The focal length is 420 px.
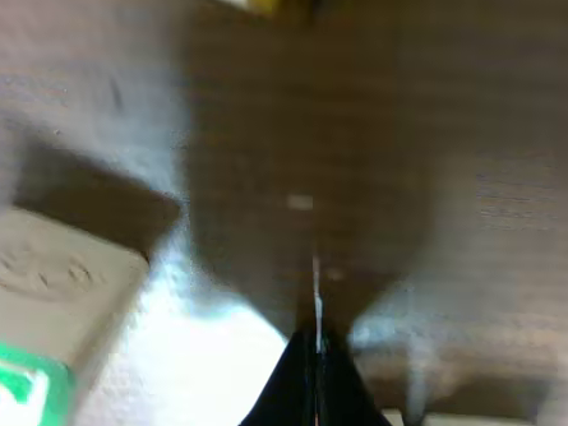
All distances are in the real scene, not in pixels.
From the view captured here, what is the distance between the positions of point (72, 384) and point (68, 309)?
12 millimetres

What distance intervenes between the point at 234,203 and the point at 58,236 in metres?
0.035

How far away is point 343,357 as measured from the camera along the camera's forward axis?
7.6 centimetres

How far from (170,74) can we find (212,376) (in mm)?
70

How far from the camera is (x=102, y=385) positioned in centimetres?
10.5

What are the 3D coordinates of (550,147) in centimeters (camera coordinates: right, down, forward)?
(4.8, -1.2, 7.2)

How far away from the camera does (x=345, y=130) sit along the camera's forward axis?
0.242 feet

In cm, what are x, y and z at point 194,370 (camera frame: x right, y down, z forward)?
(-2.1, 3.8, 10.0)

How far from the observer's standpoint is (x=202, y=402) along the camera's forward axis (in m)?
0.105

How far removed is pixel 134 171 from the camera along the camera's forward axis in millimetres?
80

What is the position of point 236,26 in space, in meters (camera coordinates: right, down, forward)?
(-0.008, -0.031, 0.068)

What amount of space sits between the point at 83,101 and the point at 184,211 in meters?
0.026

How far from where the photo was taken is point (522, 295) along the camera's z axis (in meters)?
0.085

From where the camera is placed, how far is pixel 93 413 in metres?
0.109

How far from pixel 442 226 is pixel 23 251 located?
79 millimetres

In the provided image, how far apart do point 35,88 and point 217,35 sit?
34mm

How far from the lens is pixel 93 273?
8.0cm

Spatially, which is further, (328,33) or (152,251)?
(152,251)

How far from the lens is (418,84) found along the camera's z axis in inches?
2.72
